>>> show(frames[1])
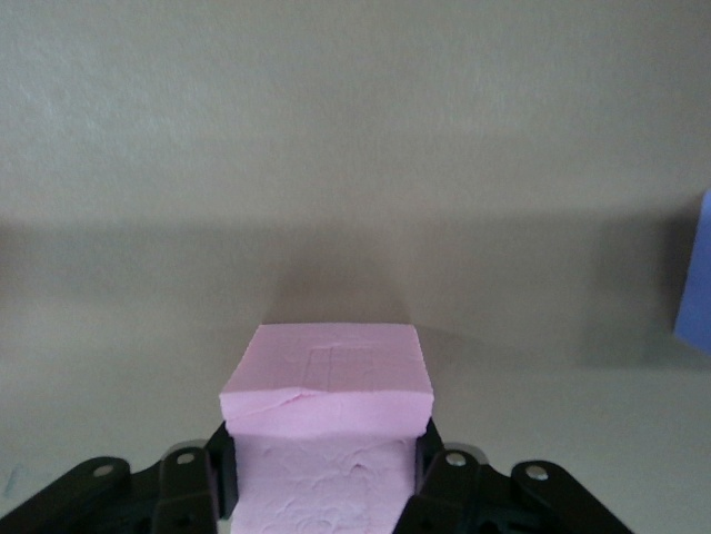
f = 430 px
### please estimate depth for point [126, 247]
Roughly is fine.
7 inches.

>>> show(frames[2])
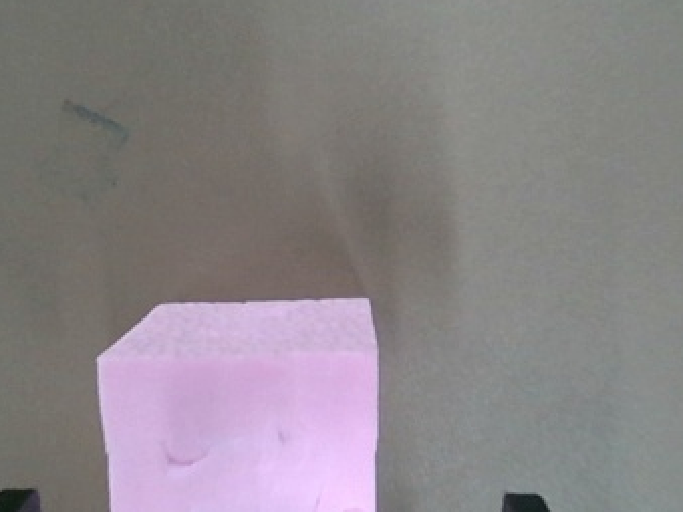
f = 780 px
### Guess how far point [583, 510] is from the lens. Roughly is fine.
9 inches.

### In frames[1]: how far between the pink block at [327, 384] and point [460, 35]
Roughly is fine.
5 inches.

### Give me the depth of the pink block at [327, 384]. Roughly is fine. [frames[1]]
5 inches.

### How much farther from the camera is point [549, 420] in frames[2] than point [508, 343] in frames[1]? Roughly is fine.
2 inches.

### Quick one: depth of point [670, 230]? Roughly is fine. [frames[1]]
7 inches.

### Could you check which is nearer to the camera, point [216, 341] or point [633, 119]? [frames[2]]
Point [216, 341].

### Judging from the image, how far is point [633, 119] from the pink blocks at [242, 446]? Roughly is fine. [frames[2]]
5 inches.

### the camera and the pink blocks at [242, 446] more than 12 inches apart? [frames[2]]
Nope.

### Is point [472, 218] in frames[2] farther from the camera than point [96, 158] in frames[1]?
Yep.

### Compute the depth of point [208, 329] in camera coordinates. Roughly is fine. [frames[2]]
7 inches.

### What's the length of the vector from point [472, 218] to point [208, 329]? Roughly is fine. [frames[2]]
3 inches.

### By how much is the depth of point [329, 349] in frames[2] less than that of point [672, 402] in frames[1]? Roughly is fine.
1 inch.

